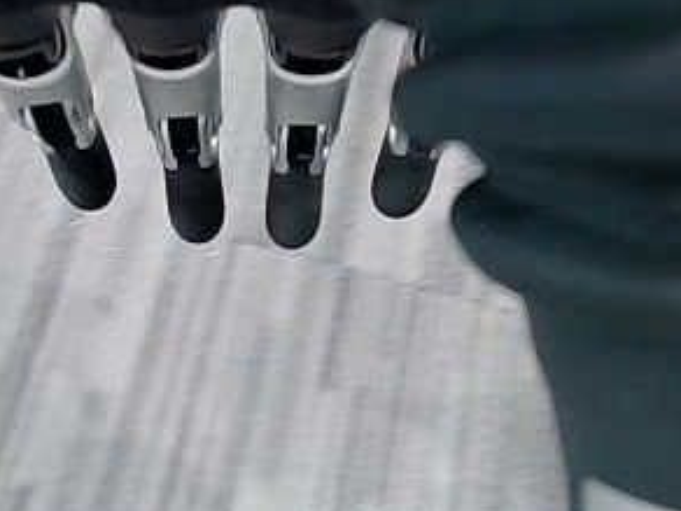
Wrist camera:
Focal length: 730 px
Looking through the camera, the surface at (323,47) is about 5.2 inches away.
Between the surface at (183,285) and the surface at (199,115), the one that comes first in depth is the surface at (199,115).
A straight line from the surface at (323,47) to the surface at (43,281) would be 22.0 inches long.
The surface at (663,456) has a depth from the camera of 2.9 inches.
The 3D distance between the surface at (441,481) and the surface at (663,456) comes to 21.8 inches.
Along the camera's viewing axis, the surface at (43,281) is 24.6 inches out.
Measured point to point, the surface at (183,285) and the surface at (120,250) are 2.6 inches apart.
